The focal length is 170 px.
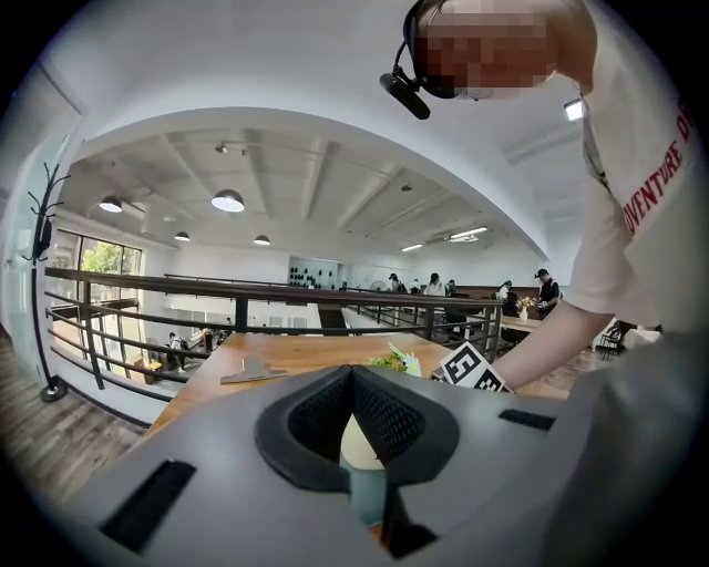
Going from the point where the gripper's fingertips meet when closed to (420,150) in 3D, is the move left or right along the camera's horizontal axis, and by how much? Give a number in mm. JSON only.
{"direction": "right", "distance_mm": 561}

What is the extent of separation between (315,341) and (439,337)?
2.86 m

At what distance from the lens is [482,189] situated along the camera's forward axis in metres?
1.42

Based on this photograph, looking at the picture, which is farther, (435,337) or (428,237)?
(428,237)

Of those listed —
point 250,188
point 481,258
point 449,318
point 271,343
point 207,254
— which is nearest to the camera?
point 271,343

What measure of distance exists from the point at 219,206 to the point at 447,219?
18.189ft

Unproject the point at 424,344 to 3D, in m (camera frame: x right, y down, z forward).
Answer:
(0.380, 0.311, 0.797)

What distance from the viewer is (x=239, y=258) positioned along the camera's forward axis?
5389 mm

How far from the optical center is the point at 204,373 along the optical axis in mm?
327

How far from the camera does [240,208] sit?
7.432 ft

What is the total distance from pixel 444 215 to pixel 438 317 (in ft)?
10.30

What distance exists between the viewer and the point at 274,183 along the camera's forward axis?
12.418 feet

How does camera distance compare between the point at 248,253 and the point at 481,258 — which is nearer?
the point at 481,258

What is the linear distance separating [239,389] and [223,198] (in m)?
2.73

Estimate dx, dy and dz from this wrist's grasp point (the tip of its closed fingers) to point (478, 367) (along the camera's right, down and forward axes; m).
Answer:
(0.173, 0.064, 0.082)

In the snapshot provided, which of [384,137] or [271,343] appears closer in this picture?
[271,343]

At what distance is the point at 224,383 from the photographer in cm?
31.7

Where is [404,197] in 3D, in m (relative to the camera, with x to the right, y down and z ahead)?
(1.388, -2.262, 3.940)

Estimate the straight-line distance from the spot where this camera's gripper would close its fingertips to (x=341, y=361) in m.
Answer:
0.49

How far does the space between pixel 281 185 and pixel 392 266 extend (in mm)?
4660

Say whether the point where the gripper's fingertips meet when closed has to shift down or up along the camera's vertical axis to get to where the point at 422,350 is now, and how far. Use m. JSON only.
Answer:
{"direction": "down", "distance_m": 0.252}

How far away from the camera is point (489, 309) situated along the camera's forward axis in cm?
167.6

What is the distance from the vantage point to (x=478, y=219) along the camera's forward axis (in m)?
4.00

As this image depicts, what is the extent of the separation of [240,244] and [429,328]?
6.32 meters

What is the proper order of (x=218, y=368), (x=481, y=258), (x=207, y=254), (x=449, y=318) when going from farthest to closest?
(x=207, y=254)
(x=481, y=258)
(x=449, y=318)
(x=218, y=368)

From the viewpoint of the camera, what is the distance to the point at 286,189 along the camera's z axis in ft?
13.53

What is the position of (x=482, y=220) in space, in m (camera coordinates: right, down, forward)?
(3.779, -1.848, 3.935)
